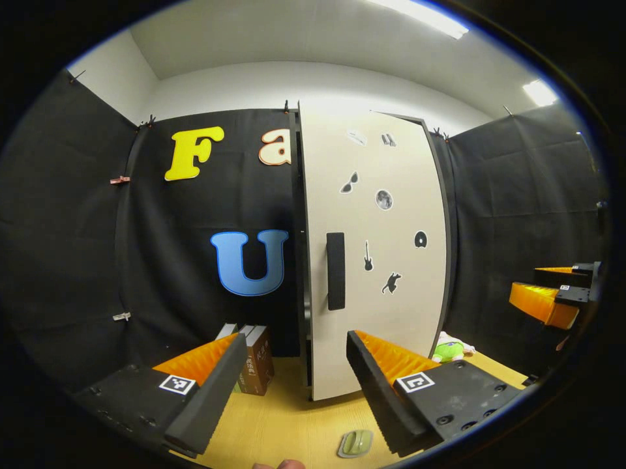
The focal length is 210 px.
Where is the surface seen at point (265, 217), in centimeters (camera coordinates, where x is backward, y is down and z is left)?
(-83.9, -7.8, 19.7)

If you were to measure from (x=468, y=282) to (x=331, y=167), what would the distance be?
117.8cm

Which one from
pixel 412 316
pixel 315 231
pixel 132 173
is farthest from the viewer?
pixel 132 173

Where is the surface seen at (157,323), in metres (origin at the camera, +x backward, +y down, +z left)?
(-0.647, 0.449, 0.674)

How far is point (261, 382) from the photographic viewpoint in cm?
47.3

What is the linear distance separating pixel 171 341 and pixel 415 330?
3.189ft

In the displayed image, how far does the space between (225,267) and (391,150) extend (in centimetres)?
74.3

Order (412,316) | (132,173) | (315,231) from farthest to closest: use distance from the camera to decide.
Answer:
(132,173) > (412,316) > (315,231)

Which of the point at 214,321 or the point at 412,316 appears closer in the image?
the point at 412,316

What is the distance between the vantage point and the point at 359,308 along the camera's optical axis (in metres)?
0.377

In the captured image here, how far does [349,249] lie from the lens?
37.3 centimetres

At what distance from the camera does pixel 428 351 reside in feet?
1.419

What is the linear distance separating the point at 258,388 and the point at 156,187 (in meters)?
0.987

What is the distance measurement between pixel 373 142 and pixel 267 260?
0.632 m

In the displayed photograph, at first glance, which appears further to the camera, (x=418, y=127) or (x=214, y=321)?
(x=214, y=321)

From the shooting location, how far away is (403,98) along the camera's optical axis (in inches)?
39.59

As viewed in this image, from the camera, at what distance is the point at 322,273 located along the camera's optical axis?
358mm

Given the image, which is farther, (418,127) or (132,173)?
(132,173)

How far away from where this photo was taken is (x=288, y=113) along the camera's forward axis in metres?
0.896

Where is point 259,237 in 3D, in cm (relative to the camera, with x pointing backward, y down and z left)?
(-82.5, 1.3, 21.8)

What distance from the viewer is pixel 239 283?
0.791 meters

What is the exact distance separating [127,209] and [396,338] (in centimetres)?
111.2

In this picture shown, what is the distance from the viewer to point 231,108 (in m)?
0.840
